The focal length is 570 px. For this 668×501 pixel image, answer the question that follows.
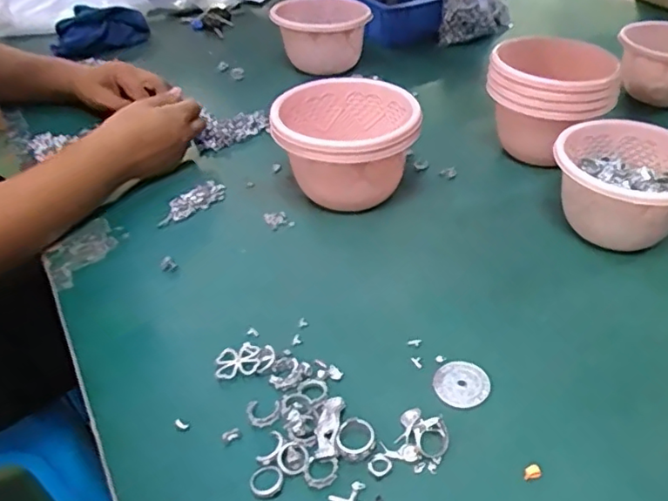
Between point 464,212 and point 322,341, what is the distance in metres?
0.232

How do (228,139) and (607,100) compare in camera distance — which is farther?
(228,139)

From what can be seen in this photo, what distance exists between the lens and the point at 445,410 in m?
0.408

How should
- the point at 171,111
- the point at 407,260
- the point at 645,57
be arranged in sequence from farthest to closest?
the point at 645,57, the point at 171,111, the point at 407,260

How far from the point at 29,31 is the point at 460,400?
929 mm

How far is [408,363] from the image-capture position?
0.447 meters

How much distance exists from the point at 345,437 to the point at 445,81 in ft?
2.270

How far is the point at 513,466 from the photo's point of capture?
369mm

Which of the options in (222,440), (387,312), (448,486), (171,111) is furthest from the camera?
(171,111)

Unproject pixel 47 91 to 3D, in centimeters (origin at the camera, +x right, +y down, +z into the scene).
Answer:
(-35.5, -20.1, 78.6)

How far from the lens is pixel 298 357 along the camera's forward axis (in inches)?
18.22

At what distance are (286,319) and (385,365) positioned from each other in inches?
3.82

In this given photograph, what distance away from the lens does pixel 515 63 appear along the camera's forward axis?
62.8 centimetres

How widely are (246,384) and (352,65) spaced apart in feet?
1.937

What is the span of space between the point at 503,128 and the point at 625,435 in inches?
15.93

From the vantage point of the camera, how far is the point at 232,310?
0.509m

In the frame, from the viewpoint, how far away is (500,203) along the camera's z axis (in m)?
0.614

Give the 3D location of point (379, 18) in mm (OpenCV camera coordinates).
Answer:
(81, -397, 967)

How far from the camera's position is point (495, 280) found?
20.12 inches

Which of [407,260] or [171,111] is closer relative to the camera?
[407,260]

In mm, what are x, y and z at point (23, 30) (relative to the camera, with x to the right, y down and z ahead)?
(-475, -344, 978)

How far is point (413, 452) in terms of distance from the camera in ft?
1.262

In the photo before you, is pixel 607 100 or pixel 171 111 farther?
pixel 171 111
